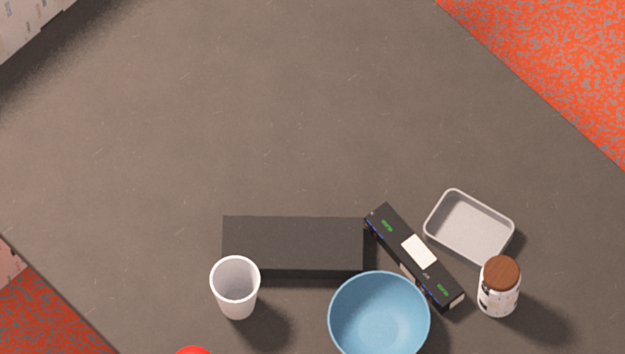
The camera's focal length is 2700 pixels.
From the lens, the box at pixel (x=296, y=245) is about 4.3 metres away.
The depth of the cup at pixel (x=235, y=286) is 4.3 metres.
In this image, the depth of the jar at pixel (x=499, y=286) is roughly 4.2 metres.
The range from the camera to the surface at (x=3, y=136) is 4.4 metres.
The photo places the surface at (x=363, y=347) at a depth of 4.2 metres.
The z-distance from the camera to the surface at (x=130, y=45) is 4.5 metres.
The surface at (x=409, y=349) sits 4.2 metres from the camera.
